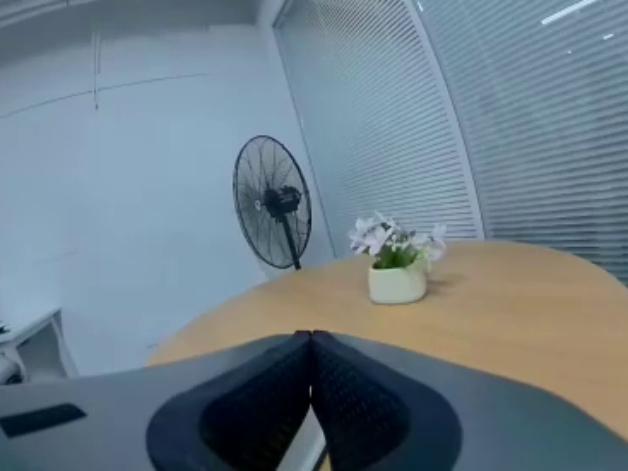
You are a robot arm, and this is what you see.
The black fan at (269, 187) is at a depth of 5 ft.
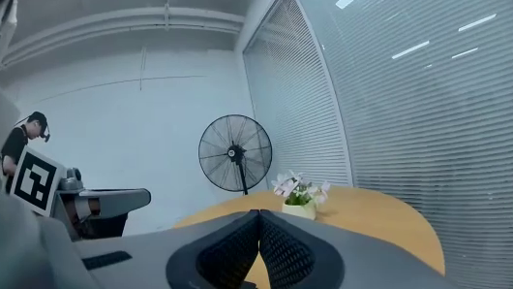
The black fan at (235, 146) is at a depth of 5 ft.
